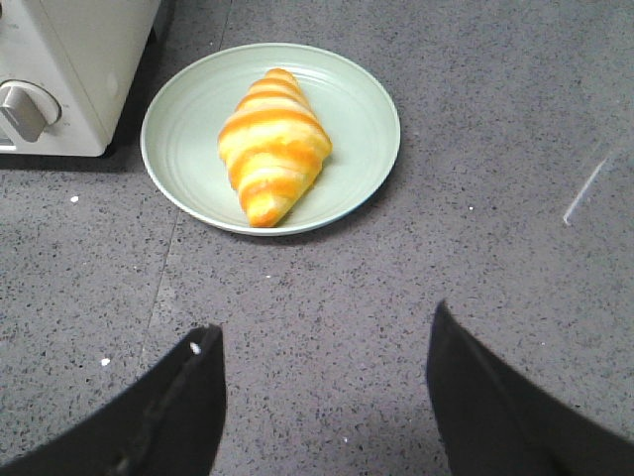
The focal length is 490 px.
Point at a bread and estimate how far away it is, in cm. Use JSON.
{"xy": [273, 143], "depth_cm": 33.6}
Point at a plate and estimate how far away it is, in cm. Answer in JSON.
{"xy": [188, 113], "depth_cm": 40.3}
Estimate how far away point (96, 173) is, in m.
0.383
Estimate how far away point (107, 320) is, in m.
0.316
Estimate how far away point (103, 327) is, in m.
0.314
